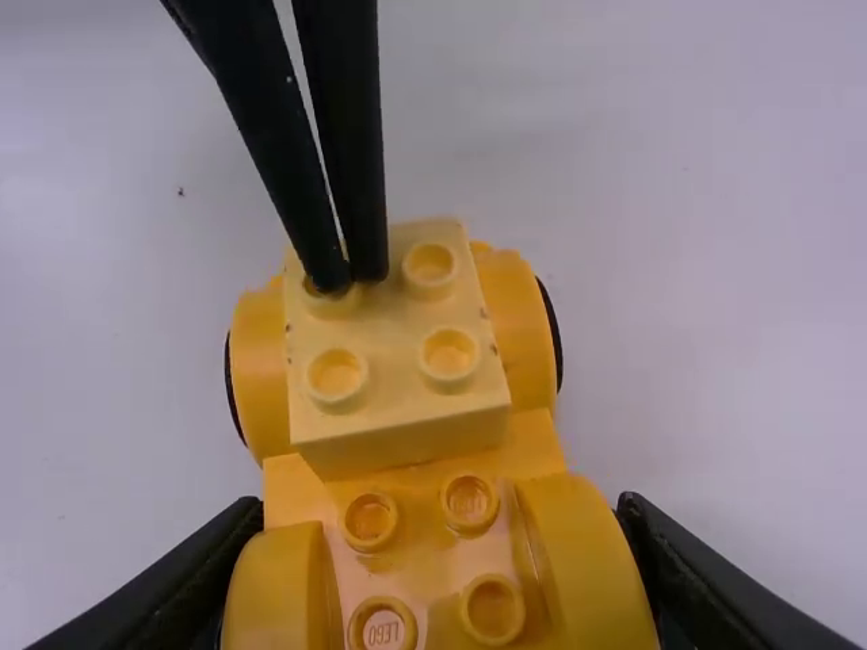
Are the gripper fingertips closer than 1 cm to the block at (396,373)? no
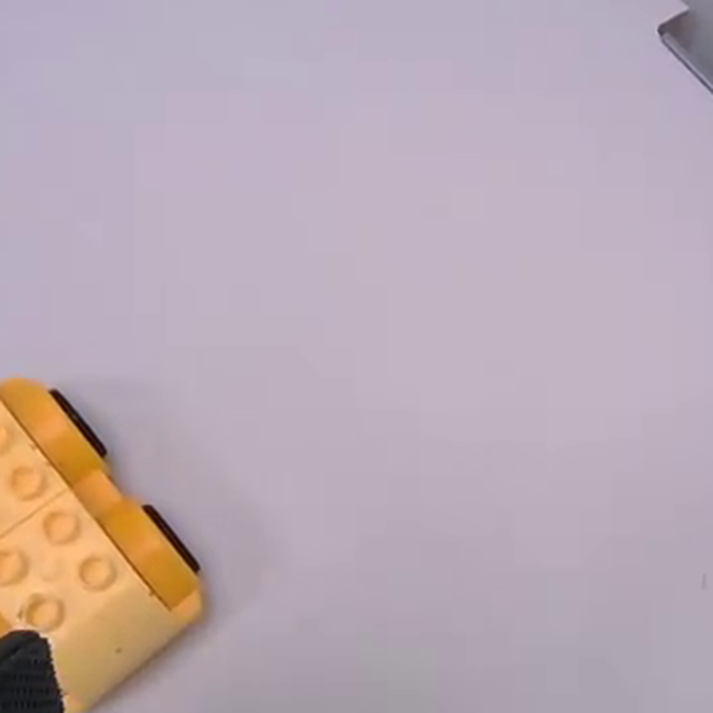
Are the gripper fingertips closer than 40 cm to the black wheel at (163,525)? yes
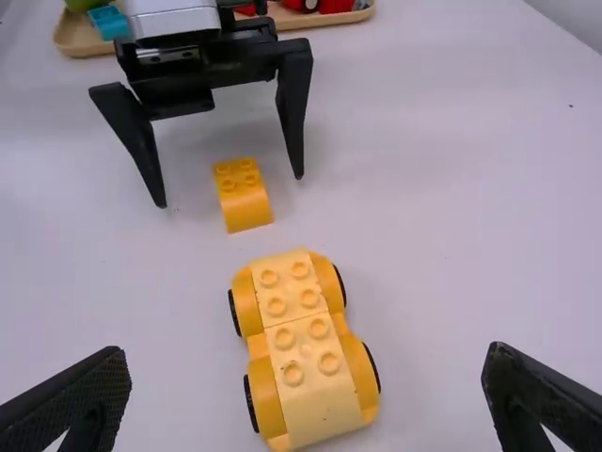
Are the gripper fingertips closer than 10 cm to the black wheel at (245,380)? yes
